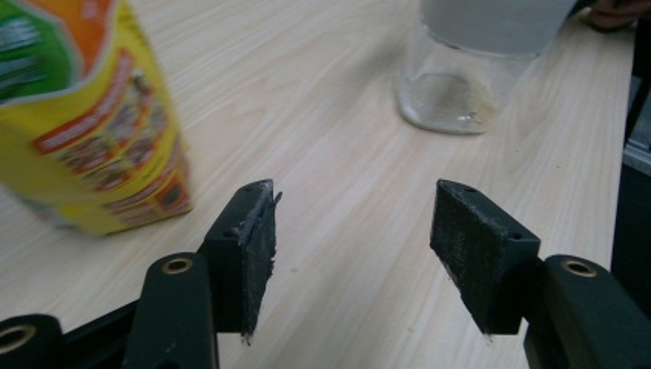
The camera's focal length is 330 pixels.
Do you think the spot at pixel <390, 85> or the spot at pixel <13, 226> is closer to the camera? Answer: The spot at pixel <13, 226>
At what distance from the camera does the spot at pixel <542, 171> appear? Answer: Roughly 0.227 m
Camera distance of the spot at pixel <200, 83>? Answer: Roughly 0.252 m
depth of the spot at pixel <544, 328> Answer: Roughly 0.065 m
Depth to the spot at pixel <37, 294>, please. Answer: Roughly 0.156 m
